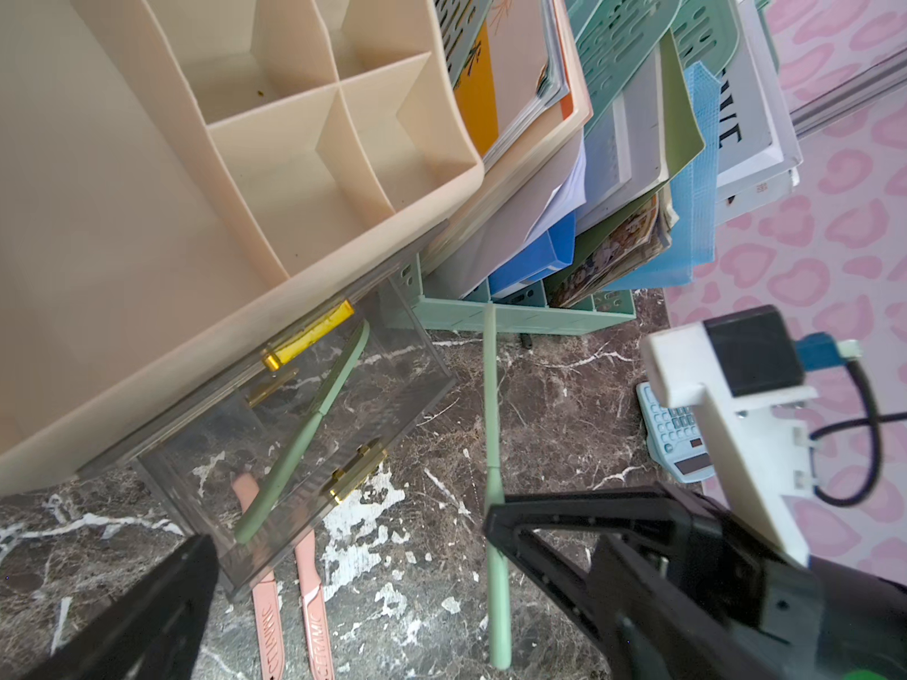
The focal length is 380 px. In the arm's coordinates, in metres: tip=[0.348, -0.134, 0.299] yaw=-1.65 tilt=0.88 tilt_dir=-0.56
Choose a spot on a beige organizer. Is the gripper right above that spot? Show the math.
Beige organizer: at (147, 171)
Spot straight below the gripper: (246, 485)
Gap right in the image ≈ -0.075 m
Gap up in the image ≈ 0.115 m
Image right, in the arm's axes = (cos(yaw), sin(yaw)) = (cos(-1.65), sin(-1.65)) = (-0.079, -0.997)
Image up, in the arm's axes = (-sin(yaw), cos(yaw)) = (0.997, -0.079)
Move = gap right · image right + gap up · image up = -0.075 · (-0.079, -0.997) + 0.115 · (0.997, -0.079) = (0.121, 0.066) m
New position = tip + move = (0.348, -0.134) + (0.121, 0.066) = (0.469, -0.068) m
Distance to move = √(0.121² + 0.066²) = 0.138 m
Lined up (within 0.02 m)? 0.138 ≥ 0.02, so no
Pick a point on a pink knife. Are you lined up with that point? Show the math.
Pink knife: at (268, 643)
Spot straight below the gripper: (246, 485)
Gap right in the image ≈ 0.030 m
Gap up in the image ≈ -0.118 m
Image right, in the arm's axes = (cos(yaw), sin(yaw)) = (cos(-1.65), sin(-1.65)) = (-0.079, -0.997)
Image up, in the arm's axes = (-sin(yaw), cos(yaw)) = (0.997, -0.079)
Move = gap right · image right + gap up · image up = 0.030 · (-0.079, -0.997) + (-0.118) · (0.997, -0.079) = (-0.120, -0.021) m
New position = tip + move = (0.348, -0.134) + (-0.120, -0.021) = (0.228, -0.155) m
Distance to move = √((-0.120)² + (-0.021)²) = 0.122 m
Lined up (within 0.02 m)? 0.122 ≥ 0.02, so no
